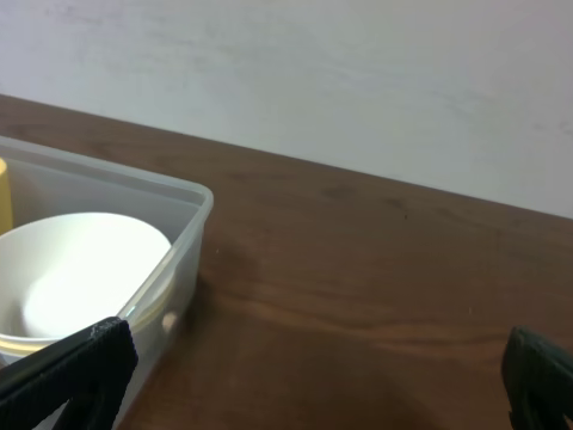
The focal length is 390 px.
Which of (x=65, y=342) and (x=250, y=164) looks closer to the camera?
(x=65, y=342)

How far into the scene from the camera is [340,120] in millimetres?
557

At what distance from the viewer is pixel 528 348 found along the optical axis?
0.267 feet

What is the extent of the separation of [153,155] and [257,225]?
0.198 meters

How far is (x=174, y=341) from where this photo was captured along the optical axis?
299 mm

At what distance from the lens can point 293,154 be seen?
1.963 feet

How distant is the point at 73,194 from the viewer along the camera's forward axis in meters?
0.315

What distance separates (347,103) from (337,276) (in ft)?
0.892

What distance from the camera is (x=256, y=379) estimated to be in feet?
0.920

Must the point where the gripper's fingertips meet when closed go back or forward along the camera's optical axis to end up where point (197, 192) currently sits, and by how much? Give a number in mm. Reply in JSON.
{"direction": "forward", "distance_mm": 190}

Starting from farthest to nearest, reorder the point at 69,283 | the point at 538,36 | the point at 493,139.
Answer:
the point at 493,139 > the point at 538,36 > the point at 69,283

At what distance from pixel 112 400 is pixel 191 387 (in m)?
0.195

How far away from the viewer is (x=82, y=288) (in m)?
0.282

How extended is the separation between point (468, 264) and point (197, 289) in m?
0.305

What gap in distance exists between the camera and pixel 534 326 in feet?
1.190

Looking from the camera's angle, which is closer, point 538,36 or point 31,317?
point 31,317

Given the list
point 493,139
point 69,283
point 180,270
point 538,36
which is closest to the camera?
point 180,270

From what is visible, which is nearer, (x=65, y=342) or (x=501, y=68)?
(x=65, y=342)

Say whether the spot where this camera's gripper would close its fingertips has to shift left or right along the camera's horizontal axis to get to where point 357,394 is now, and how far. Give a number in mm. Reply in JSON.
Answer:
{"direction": "right", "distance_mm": 46}

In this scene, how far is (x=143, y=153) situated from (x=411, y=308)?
399 mm

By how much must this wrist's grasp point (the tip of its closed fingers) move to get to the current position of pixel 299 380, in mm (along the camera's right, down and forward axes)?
(3, 87, 189)

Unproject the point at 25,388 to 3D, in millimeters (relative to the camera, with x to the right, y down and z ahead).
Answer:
(-42, 28, 66)

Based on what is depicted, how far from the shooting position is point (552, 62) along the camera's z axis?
0.475 meters

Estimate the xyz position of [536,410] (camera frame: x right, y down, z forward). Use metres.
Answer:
(0.054, 0.042, 0.079)

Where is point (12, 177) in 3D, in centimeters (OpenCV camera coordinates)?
(-21.4, -3.0, 31.6)

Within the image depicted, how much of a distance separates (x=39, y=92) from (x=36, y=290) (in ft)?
1.534

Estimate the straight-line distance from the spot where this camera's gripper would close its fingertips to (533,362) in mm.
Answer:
49
